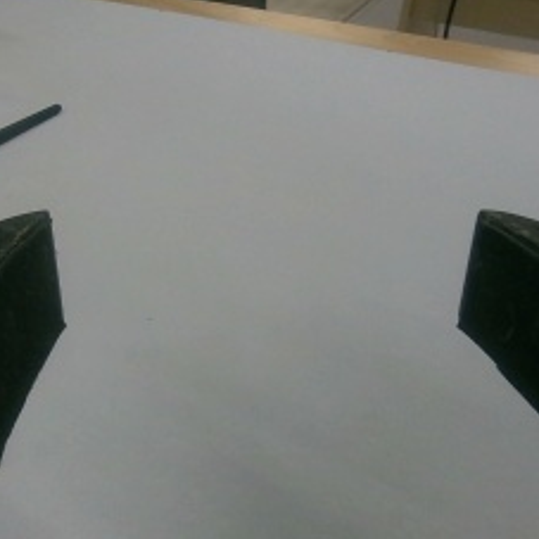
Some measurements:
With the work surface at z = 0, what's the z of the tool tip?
6.8cm
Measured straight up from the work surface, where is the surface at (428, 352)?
0.0cm
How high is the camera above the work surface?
14.9cm
